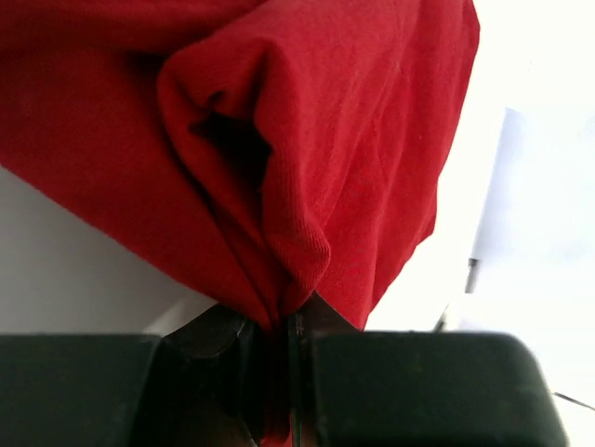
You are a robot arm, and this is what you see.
depth from camera for the point at 58,284
Report lengths in centimeters. Format: JSON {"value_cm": 10.0}
Estimate the camera's range to the point at 234,85. Report lengths in centimeters. Format: JSON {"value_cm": 9.3}
Tell me if the point at 155,196 is nearer to the camera than 20 cm. Format: JSON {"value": true}
